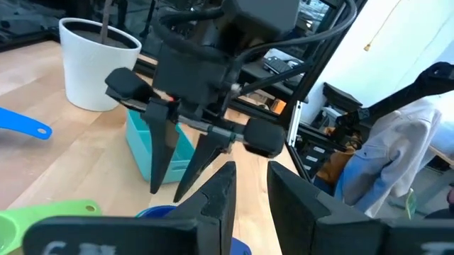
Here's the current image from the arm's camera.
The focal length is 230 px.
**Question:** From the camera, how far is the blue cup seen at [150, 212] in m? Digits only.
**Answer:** 0.255

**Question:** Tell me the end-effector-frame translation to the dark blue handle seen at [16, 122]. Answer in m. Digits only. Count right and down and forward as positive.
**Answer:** (-0.303, 0.042, 0.199)

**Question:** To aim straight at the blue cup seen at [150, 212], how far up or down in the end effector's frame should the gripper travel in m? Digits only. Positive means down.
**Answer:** 0.118

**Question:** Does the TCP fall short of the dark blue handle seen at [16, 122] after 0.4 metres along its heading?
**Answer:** nope

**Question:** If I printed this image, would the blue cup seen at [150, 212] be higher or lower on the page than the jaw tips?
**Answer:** lower

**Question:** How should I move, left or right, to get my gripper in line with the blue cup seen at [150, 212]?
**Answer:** left

